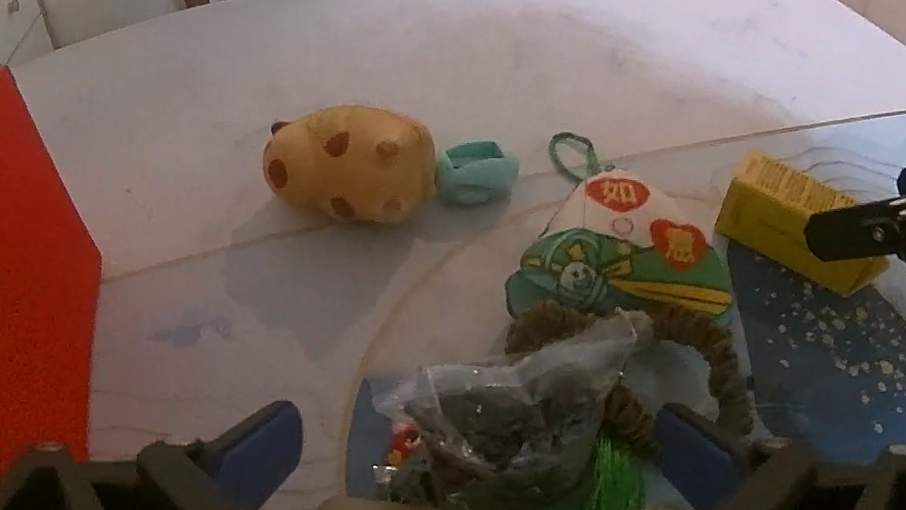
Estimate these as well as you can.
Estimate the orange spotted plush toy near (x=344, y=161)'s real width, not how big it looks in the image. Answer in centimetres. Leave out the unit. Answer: 4.7
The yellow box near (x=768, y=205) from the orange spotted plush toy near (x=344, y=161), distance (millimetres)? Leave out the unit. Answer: 174
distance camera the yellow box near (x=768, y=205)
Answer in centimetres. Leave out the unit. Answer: 23.1
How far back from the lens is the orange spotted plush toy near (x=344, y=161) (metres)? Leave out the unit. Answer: 0.225
